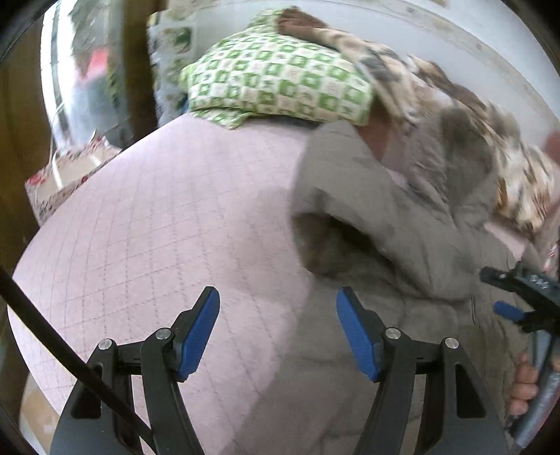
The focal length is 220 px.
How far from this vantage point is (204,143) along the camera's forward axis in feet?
1.431

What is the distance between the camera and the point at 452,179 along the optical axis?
0.367 m

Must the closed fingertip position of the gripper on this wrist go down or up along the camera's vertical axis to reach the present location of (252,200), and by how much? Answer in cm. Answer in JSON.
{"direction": "up", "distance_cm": 8.6}

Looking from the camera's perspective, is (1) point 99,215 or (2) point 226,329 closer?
(2) point 226,329

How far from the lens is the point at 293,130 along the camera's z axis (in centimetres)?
51.0

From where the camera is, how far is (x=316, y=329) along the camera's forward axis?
0.169 meters

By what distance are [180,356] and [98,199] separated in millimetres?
388

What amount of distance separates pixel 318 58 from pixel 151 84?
0.708 m

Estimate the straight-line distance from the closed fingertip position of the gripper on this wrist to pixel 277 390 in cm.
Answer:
8.7

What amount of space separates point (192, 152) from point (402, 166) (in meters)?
0.520

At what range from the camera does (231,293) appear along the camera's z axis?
0.216 meters

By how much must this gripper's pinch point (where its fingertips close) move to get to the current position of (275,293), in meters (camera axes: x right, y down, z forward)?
(-0.003, 0.028, 0.093)

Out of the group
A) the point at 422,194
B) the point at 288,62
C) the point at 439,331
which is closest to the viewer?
the point at 439,331

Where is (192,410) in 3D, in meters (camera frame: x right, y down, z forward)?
(-0.075, 0.152, 0.128)

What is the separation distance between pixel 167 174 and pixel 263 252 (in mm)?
249

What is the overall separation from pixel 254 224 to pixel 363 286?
16.0cm

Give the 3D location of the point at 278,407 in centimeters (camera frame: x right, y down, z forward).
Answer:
(-0.1, 13.1, 12.4)

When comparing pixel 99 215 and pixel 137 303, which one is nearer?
pixel 137 303

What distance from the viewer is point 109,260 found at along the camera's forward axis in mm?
214

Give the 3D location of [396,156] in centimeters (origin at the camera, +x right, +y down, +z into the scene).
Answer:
(31.1, -20.4, 48.4)

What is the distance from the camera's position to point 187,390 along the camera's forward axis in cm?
14.0

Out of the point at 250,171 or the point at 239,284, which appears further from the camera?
the point at 250,171

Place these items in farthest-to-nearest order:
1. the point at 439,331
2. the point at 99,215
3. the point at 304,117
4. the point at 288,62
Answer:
the point at 304,117 → the point at 288,62 → the point at 99,215 → the point at 439,331

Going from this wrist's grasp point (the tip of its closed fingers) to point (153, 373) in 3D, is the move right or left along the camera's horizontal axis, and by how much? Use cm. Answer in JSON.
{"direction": "left", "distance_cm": 4.0}

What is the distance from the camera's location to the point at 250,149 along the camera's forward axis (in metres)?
0.430

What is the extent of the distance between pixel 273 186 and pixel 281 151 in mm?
129

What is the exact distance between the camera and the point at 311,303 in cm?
19.4
